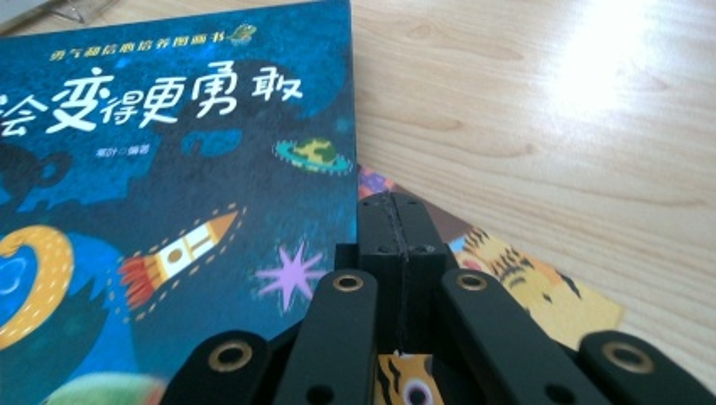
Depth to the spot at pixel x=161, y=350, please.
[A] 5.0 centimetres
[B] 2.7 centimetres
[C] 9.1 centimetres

[C]

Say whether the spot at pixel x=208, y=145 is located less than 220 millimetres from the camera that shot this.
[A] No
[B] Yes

[B]

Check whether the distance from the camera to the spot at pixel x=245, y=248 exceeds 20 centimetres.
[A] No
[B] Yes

[A]

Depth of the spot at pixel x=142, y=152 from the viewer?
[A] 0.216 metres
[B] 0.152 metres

[B]

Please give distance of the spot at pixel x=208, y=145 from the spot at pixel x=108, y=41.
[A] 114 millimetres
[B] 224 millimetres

[A]

